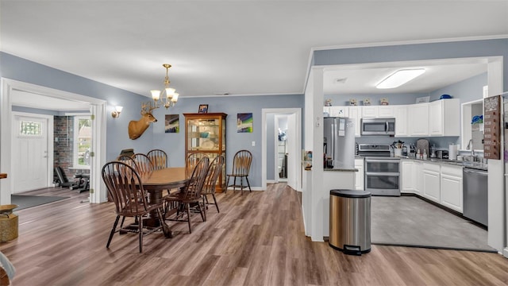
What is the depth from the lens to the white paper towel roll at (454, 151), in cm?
472.7
